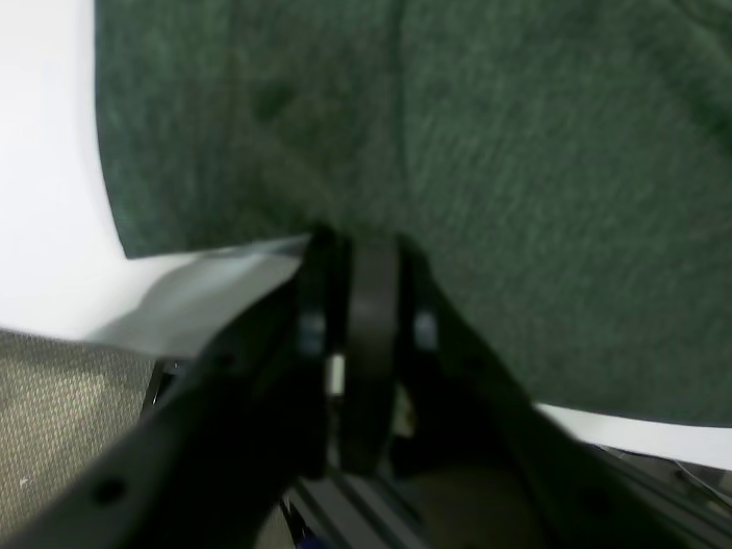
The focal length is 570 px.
Prompt: Camera-to-point 458,242 range in cm?
Response: Looks like 14.2 centimeters.

Prompt: Is point 455,259 nearer the camera than point 672,350, or is it the reverse?
Response: Looks like point 455,259.

Prompt: How much is the distance from point 60,245 to point 458,242 in cm?
Response: About 8.8 centimeters.

Prompt: Find the distance between point 505,317 and the camera. Use cm.
Response: 15.1 centimeters, roughly.

